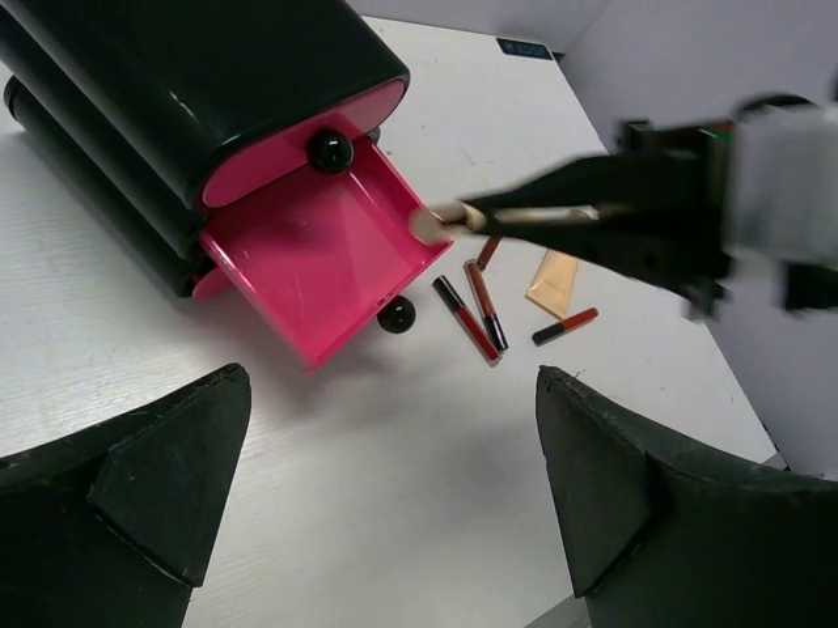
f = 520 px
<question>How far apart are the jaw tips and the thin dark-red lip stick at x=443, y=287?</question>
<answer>37.6 centimeters</answer>
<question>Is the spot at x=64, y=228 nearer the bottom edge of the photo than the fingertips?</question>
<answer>no</answer>
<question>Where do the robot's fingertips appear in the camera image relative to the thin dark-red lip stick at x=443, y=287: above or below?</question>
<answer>below</answer>
